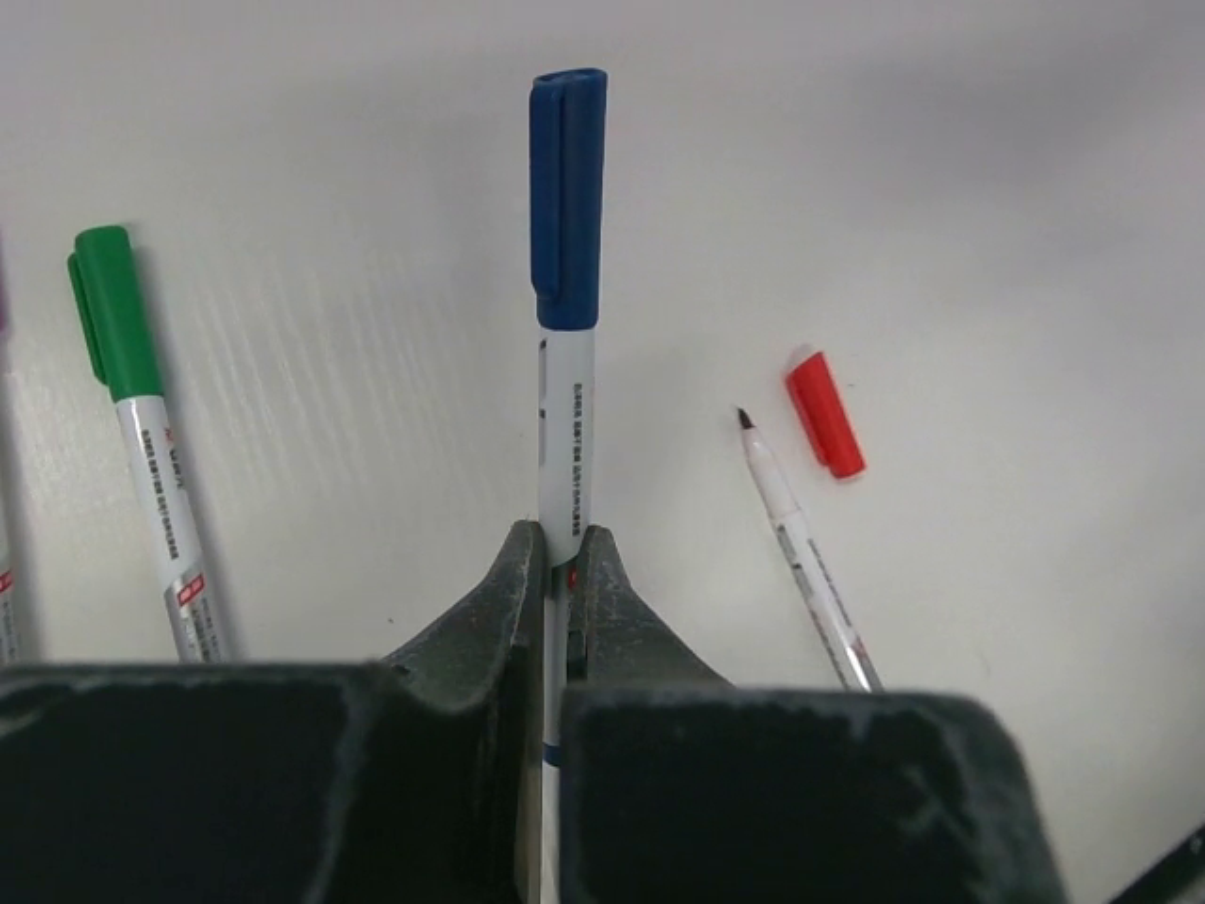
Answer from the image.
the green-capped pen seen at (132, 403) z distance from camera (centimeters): 16.9
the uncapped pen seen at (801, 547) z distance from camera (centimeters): 23.5
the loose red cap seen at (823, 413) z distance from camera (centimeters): 23.8
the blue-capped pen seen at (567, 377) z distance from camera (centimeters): 13.0
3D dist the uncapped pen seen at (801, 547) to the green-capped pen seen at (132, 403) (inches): 7.4
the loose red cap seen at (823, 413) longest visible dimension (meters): 0.046
